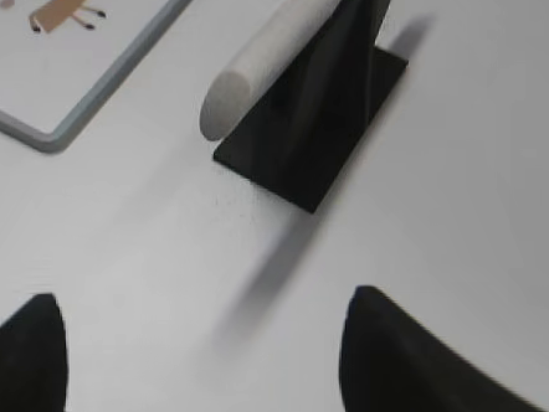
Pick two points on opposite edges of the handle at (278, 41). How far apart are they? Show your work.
True size: about 2.0 cm
Opposite edges: (262, 27), (296, 56)
Size in pixels = sqrt((296 - 262)^2 + (56 - 27)^2) = 45 px
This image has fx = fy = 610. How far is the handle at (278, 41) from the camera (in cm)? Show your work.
Depth = focal length * true size / size in pixels = 610 * 2.0 / 45 = 27.1 cm
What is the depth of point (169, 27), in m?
0.467
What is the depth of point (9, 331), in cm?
9.8
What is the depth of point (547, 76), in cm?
46.2
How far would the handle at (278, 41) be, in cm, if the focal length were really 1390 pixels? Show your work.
Depth = focal length * true size / size in pixels = 1390 * 2.0 / 45 = 61.8 cm
